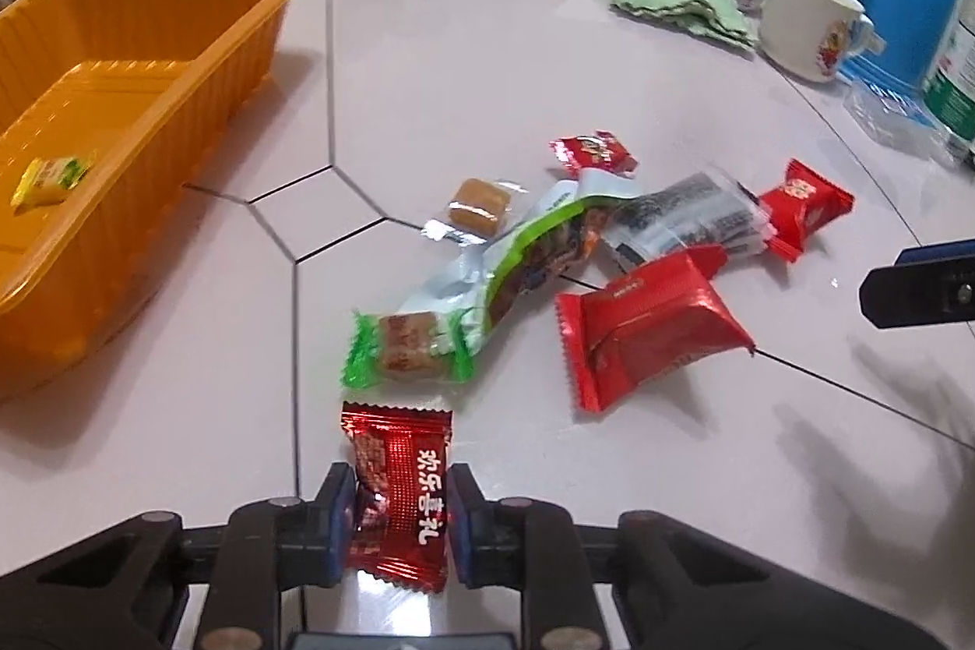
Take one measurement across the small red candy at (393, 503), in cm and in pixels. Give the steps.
Real size ≈ 5.1 cm
Edges: (391, 584), (396, 406)
Size in the image = √((396 − 391)² + (584 − 406)²) = 178 px
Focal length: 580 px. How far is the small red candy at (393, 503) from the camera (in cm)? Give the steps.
Depth = focal length × real size / size in the image = 580 × 5.1 / 178 = 16.6 cm
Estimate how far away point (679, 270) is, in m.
0.18
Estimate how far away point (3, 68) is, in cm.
27.7
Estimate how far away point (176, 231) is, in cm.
24.2
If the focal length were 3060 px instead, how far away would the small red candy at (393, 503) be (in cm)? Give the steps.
Depth = focal length × real size / size in the image = 3060 × 5.1 / 178 = 87.7 cm
